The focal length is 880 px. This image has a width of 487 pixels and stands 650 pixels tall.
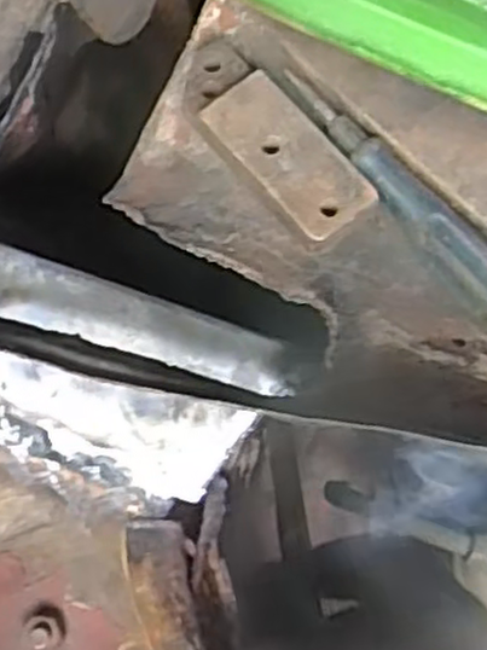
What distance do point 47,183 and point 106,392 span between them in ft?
0.868

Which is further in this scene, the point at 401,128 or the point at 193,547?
the point at 401,128

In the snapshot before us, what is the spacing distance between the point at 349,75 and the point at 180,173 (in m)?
0.093

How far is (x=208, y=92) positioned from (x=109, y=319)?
125mm

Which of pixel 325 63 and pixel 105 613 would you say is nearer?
pixel 105 613

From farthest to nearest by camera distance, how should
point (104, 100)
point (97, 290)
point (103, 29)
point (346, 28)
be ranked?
1. point (104, 100)
2. point (97, 290)
3. point (103, 29)
4. point (346, 28)

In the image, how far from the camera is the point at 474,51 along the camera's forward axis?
0.296m

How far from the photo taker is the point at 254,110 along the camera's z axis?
40.5 cm

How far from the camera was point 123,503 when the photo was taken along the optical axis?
1.155 feet

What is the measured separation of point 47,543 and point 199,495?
6.1cm

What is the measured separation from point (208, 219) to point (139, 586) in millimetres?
169

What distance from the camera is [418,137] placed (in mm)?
404

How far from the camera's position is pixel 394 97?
0.408 metres

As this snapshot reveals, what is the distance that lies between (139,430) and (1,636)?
0.090 meters

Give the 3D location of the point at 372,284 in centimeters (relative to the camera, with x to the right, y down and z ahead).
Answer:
(5.9, -1.9, 40.4)

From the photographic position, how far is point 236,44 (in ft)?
1.434

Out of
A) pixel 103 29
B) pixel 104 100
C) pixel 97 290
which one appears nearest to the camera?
pixel 103 29

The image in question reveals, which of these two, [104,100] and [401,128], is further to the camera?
[104,100]

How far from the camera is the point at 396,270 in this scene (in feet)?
1.336

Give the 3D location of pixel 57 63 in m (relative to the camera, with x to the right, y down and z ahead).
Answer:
(-0.116, -0.163, 0.541)

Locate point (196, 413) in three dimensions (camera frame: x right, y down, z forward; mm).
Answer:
(-19, 36, 361)

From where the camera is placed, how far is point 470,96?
0.967 ft

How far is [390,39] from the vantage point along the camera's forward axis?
0.985 ft
